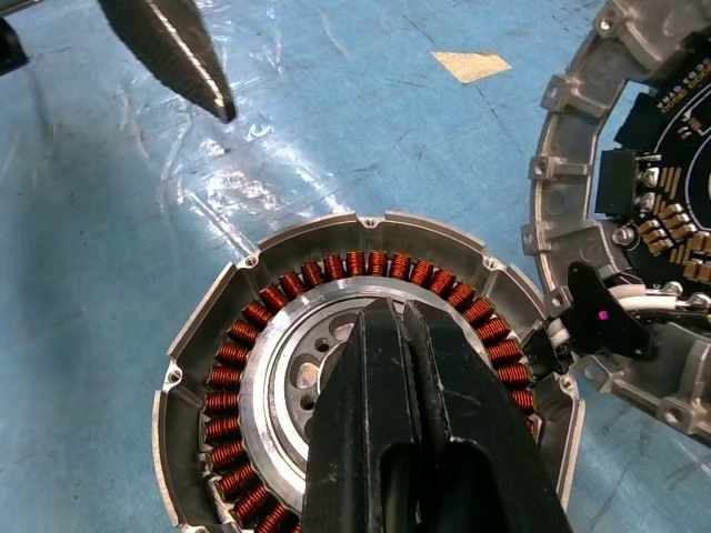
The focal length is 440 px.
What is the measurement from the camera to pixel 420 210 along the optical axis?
15.6cm

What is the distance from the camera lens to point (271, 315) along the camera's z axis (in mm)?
114

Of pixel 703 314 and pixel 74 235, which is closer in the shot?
pixel 703 314

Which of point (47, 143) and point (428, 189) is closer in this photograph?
point (428, 189)

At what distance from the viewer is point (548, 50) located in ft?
0.64

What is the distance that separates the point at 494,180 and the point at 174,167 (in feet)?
0.42

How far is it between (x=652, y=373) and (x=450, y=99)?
140 millimetres

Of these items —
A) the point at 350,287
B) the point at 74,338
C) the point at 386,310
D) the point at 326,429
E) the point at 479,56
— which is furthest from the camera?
the point at 479,56

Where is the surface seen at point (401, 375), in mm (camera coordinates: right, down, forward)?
(8, 16, 65)

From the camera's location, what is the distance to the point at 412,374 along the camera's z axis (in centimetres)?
6.7

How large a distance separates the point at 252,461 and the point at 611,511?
0.297ft

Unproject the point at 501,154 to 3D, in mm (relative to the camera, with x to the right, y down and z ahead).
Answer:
(58, -42, 164)

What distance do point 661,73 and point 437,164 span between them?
0.09m

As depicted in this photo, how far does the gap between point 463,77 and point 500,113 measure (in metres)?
0.03

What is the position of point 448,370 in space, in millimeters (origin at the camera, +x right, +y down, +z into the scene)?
(15, 16, 67)

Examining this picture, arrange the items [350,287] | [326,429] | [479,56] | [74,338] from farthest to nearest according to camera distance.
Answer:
1. [479,56]
2. [74,338]
3. [350,287]
4. [326,429]

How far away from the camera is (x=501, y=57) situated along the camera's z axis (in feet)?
0.64

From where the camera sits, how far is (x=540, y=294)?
102 mm

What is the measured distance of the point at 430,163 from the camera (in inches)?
6.56

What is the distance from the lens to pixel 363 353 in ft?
0.23

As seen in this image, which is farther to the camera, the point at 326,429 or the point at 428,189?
the point at 428,189

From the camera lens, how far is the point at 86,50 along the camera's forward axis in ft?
0.77

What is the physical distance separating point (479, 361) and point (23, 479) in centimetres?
13.5
